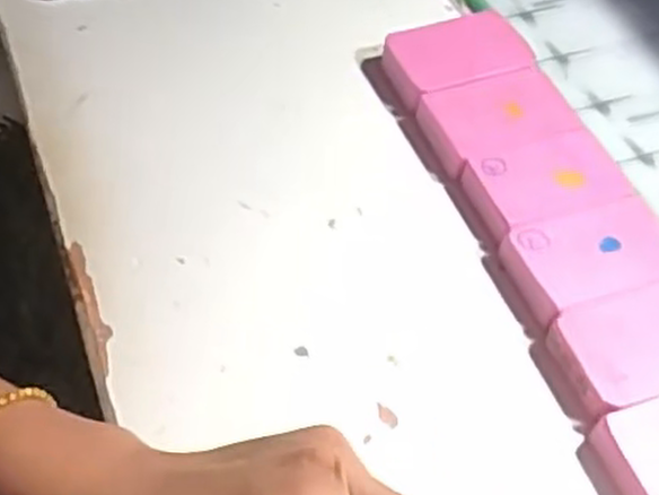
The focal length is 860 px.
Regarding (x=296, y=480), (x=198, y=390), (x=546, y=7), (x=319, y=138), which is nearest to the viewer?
(x=296, y=480)

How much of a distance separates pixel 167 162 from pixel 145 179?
1.5 cm

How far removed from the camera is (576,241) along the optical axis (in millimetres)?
386

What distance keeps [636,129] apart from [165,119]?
0.240 meters

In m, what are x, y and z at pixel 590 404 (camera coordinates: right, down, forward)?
(0.104, 0.062, 0.356)

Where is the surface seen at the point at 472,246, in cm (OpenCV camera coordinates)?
(6.6, 0.0, 40.6)

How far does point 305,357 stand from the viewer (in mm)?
363

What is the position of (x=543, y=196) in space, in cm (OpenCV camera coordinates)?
(9.7, -2.4, 40.1)

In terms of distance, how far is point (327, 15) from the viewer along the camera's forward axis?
0.492 m

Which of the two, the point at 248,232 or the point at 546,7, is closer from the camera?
the point at 248,232

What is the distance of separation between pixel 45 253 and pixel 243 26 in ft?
0.566

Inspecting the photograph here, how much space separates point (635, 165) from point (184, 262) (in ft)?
0.732

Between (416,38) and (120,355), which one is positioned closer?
(120,355)

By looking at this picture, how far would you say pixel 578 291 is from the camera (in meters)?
0.374

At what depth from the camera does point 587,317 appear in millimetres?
367

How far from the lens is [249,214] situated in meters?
0.406

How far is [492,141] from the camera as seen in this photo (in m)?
0.417

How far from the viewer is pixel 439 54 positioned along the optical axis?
1.473 ft

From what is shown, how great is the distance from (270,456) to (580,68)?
304mm

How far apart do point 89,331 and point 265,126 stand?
0.477ft

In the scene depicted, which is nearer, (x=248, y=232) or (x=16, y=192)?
(x=248, y=232)

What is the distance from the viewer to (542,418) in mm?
360

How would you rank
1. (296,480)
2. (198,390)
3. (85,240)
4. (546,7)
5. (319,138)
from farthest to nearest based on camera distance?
(546,7)
(319,138)
(85,240)
(198,390)
(296,480)
